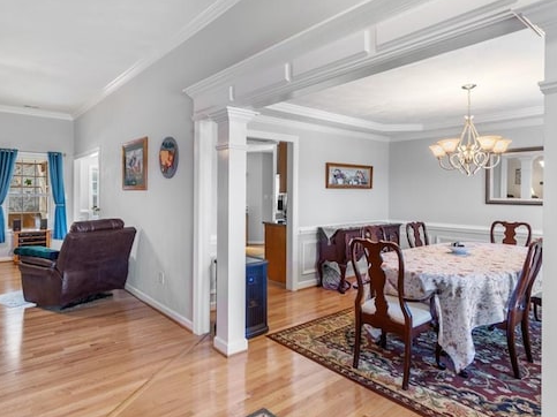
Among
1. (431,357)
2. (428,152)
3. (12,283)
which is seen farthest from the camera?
(428,152)

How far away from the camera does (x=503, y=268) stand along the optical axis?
3.21 metres

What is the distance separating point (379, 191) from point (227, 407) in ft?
16.9

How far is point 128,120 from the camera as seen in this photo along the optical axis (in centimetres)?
478

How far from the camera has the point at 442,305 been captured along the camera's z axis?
2990 millimetres

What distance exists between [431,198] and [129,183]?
189 inches

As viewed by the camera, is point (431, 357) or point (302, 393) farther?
point (431, 357)

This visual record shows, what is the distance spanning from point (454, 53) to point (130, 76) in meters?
3.67

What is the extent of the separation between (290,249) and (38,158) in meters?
5.25

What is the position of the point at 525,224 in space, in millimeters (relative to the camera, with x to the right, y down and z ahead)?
(3098, 193, 4938)

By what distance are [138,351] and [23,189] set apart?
5546mm

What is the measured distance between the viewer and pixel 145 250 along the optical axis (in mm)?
4490

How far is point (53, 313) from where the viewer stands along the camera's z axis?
3953 millimetres

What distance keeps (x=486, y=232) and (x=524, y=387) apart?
350 centimetres

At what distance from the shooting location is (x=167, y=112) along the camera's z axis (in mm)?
3872

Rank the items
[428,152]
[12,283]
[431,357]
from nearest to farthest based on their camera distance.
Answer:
[431,357] → [12,283] → [428,152]

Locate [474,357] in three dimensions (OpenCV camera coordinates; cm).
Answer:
(157, 120, 315)

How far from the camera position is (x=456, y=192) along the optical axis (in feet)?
20.3

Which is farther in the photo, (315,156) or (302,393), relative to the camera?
(315,156)

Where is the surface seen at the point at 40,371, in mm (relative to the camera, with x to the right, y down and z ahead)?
(-1792, 1229, 2716)

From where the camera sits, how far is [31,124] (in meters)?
6.66

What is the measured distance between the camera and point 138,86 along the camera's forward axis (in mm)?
4479

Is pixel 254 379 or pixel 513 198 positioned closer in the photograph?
pixel 254 379
